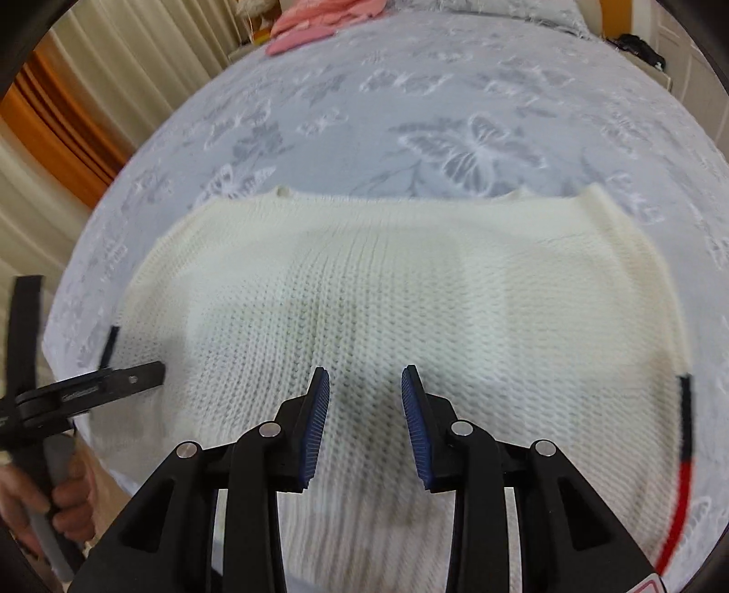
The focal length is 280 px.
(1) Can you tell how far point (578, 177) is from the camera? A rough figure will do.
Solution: That's 19 cm.
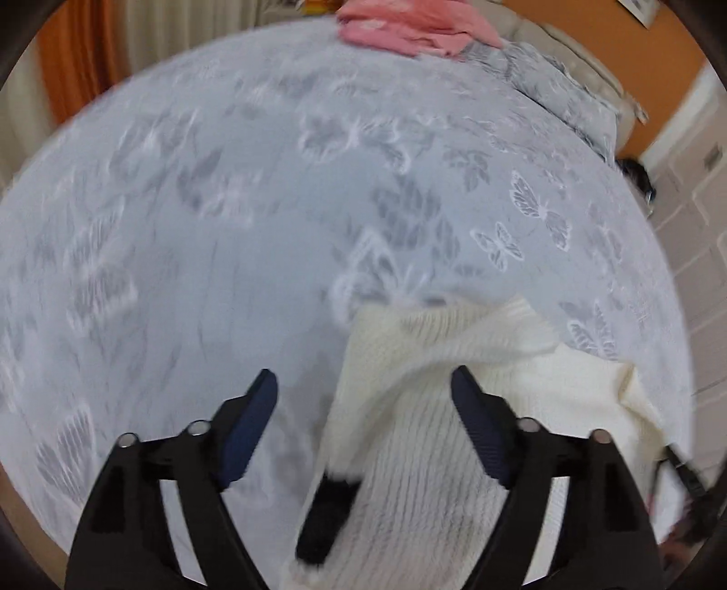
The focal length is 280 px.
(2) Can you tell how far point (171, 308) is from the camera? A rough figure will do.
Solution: That's 16 cm.
